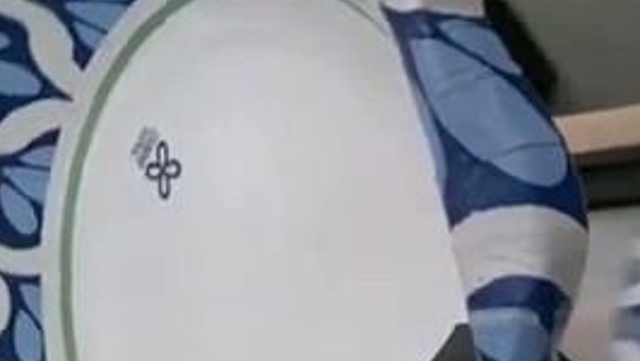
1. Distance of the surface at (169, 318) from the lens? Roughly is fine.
Approximately 18 cm.
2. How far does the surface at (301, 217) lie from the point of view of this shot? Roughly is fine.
Approximately 16 cm.
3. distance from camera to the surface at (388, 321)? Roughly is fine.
Approximately 14 cm.
